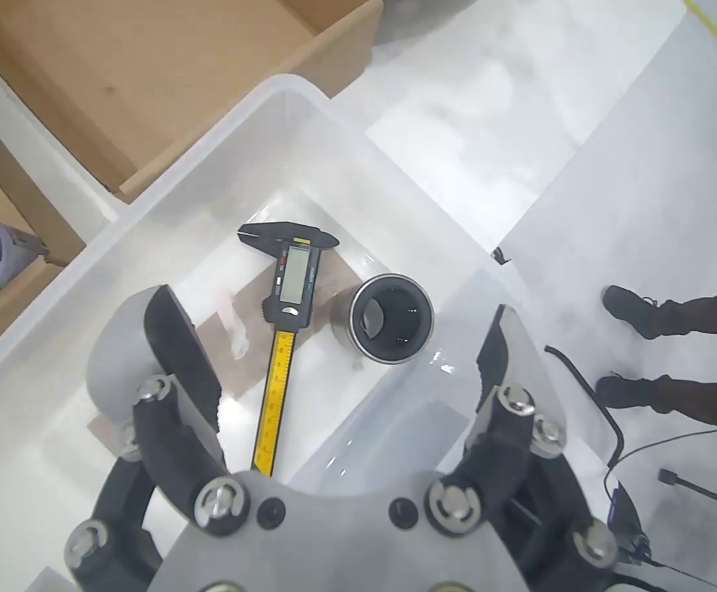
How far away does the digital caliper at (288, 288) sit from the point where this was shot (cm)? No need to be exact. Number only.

22

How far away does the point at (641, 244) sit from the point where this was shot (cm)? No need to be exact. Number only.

116

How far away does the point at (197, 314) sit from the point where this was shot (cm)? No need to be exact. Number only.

22

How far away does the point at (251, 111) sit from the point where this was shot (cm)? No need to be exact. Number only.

15

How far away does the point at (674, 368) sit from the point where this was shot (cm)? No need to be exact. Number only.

115

